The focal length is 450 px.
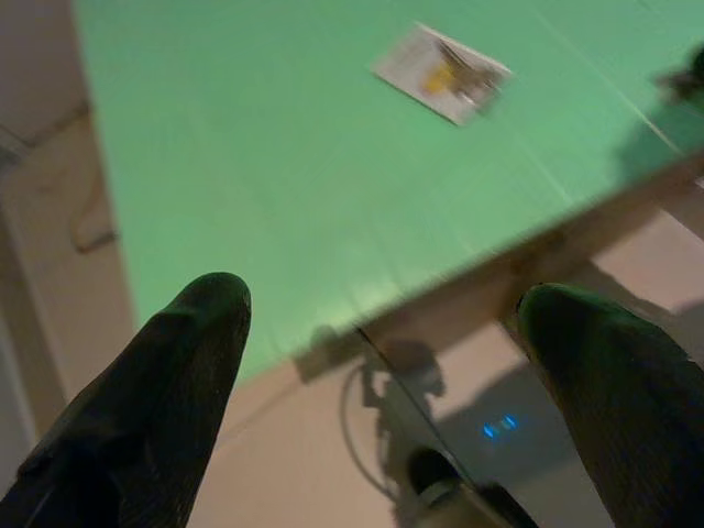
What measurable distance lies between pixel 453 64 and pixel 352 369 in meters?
0.548

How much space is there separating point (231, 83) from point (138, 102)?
0.084 m

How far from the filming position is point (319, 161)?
0.288 meters

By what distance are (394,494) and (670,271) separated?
54.6cm

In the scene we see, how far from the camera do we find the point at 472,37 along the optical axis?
0.973 feet

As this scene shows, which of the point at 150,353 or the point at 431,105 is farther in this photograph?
the point at 431,105

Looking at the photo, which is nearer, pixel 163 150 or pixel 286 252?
pixel 286 252

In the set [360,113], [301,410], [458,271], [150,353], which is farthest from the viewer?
[301,410]

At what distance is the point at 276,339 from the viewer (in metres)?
0.247

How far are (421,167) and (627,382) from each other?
21.5 cm

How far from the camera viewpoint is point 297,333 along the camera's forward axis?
0.245 m

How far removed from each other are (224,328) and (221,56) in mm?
332

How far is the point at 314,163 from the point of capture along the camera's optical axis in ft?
0.945

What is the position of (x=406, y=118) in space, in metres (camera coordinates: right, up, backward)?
(0.032, 0.093, -0.284)

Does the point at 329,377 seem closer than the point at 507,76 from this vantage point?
No

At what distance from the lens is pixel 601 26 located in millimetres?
276

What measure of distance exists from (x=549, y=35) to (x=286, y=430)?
2.154 ft

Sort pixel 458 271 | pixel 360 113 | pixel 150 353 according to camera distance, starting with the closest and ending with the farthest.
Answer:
pixel 150 353 < pixel 458 271 < pixel 360 113

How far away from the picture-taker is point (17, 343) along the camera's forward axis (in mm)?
813

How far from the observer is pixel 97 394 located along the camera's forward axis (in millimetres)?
60

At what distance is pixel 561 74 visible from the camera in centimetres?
27.0

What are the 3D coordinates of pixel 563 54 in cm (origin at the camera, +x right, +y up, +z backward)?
(13.0, 13.1, -27.5)

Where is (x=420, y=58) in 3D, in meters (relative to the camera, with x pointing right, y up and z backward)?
(0.044, 0.139, -0.298)
